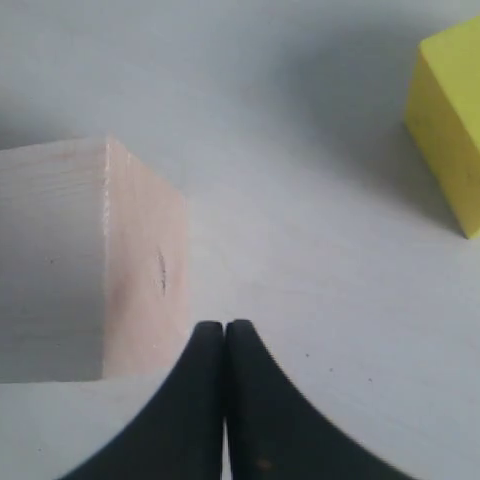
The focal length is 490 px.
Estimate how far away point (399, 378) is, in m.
0.199
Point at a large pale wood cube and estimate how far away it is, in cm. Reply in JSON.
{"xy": [45, 265], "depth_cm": 15.9}
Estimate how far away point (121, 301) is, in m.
0.163
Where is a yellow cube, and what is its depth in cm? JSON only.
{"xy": [474, 95], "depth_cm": 15.7}
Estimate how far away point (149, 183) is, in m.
0.200
